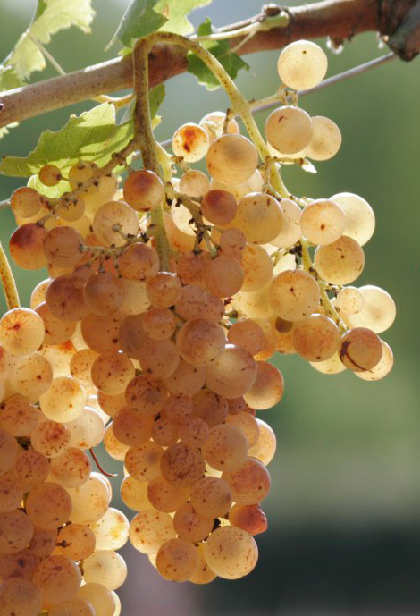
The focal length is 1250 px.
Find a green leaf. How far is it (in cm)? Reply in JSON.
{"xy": [218, 54], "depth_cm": 40.3}
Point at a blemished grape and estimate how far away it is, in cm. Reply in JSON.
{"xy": [231, 552], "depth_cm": 33.1}
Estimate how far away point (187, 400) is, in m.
0.329
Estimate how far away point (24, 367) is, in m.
0.341
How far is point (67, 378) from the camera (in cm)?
34.9
